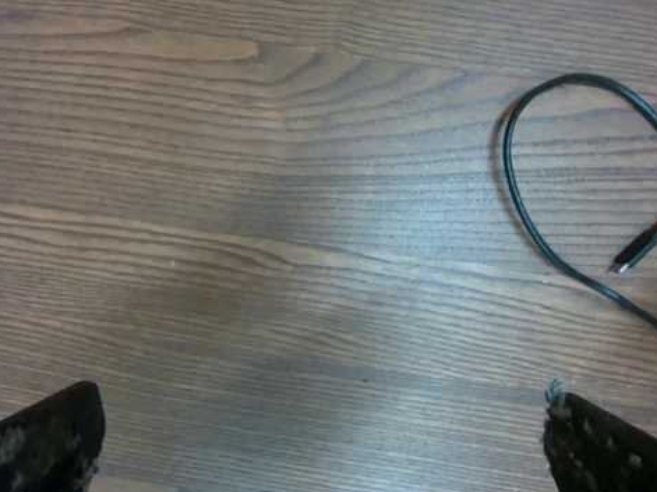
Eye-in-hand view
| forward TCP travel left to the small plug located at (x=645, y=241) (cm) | 18.3 |
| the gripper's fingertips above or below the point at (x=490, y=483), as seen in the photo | above |
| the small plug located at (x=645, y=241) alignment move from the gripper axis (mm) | 195 right; 46 down |
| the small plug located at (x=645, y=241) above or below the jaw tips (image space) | above |
